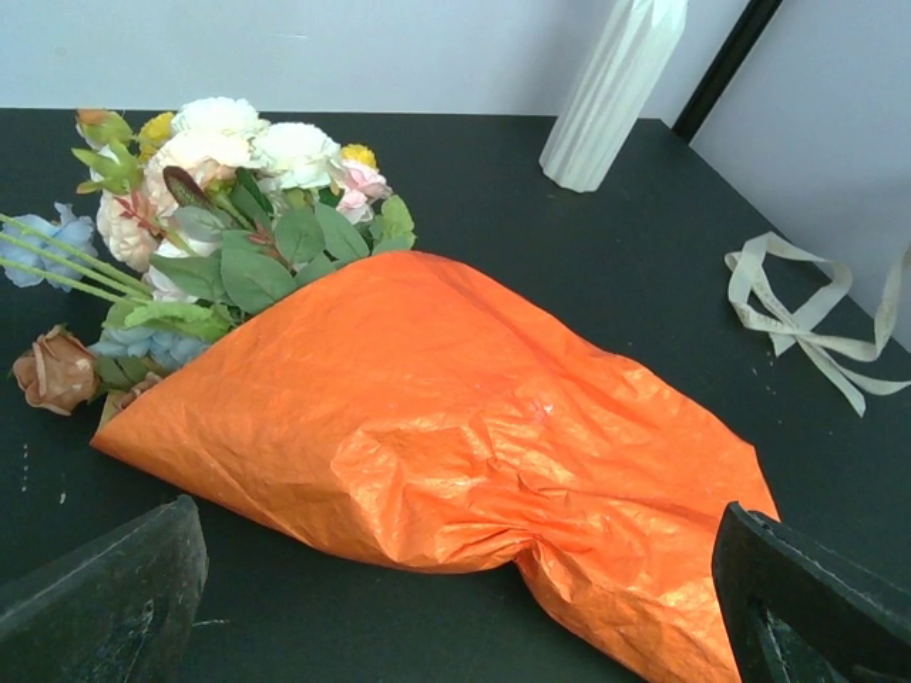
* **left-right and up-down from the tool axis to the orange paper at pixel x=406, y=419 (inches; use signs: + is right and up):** -1, -4
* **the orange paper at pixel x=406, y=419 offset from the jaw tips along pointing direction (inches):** 7
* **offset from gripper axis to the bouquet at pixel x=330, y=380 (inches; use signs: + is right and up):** -3, -3
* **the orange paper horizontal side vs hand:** left
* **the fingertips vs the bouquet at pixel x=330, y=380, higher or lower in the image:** lower
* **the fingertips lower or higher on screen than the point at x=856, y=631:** higher
